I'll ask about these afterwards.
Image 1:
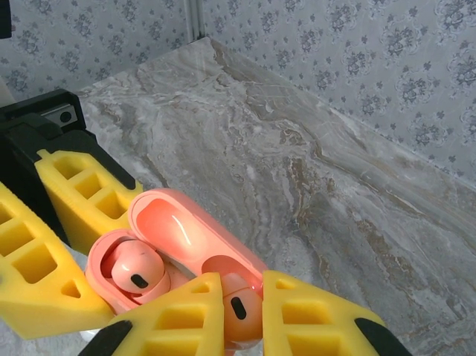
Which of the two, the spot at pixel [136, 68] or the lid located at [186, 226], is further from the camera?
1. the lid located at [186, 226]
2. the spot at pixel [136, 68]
2.
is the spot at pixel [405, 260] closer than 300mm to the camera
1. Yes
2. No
2.
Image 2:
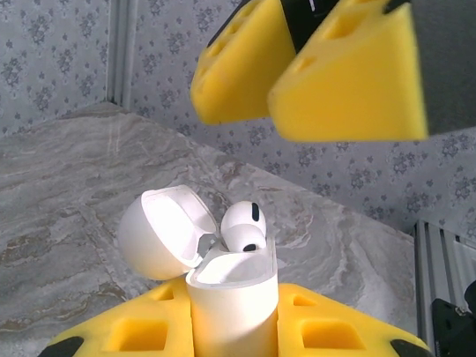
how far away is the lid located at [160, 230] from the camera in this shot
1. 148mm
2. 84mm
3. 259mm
2.
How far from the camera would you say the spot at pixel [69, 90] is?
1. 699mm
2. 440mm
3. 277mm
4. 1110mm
1.
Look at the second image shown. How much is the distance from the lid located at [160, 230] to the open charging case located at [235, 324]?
28mm
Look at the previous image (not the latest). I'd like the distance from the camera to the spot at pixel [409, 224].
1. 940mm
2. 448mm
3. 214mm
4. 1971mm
2.
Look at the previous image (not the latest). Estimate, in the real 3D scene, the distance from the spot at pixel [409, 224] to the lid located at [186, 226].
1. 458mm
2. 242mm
1.
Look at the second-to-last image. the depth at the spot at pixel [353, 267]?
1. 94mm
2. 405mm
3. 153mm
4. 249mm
2.
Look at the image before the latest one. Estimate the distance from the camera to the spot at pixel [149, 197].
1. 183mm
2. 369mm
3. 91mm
3.
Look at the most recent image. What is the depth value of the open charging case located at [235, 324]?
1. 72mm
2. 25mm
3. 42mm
1.
